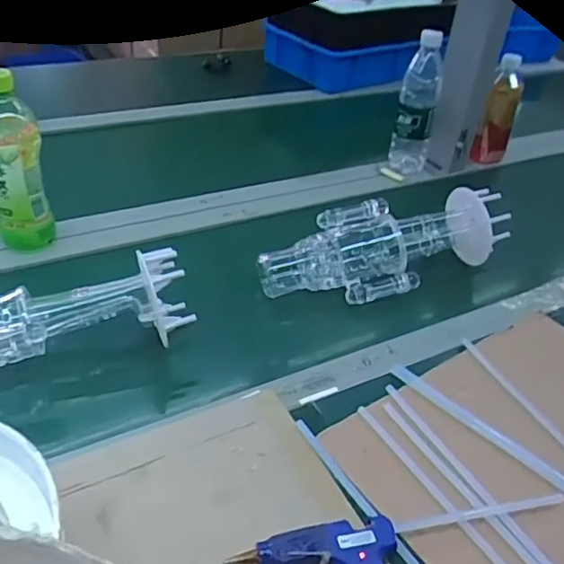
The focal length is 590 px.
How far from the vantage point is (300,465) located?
0.536 m

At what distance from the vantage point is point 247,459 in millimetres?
526

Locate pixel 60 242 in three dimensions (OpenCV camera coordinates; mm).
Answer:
(-289, -51, 773)

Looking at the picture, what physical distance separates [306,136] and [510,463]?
37.11 inches

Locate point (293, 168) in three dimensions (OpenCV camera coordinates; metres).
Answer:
(0.026, -0.267, 1.389)

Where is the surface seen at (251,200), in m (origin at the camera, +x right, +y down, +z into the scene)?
(-0.049, -0.128, 0.931)

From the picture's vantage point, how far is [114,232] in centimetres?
79.9

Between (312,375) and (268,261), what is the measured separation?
0.164 meters

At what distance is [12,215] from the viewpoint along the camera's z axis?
28.60 inches

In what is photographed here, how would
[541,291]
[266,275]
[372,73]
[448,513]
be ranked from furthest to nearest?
[372,73] > [541,291] > [266,275] > [448,513]

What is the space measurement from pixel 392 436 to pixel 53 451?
38.0cm

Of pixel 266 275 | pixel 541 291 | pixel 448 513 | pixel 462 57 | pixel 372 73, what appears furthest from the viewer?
pixel 372 73

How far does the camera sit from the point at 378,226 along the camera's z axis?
764 millimetres

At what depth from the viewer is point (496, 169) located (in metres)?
1.117

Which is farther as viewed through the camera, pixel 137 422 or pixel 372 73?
pixel 372 73

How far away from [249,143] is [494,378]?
0.967 m

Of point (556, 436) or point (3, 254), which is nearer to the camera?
point (556, 436)

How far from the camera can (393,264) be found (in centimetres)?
75.8

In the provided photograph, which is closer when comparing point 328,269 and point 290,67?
point 328,269

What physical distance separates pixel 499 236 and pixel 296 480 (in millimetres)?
449

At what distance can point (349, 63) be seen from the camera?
4.170 feet

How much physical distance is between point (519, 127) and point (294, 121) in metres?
0.792

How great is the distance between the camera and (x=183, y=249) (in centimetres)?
77.7
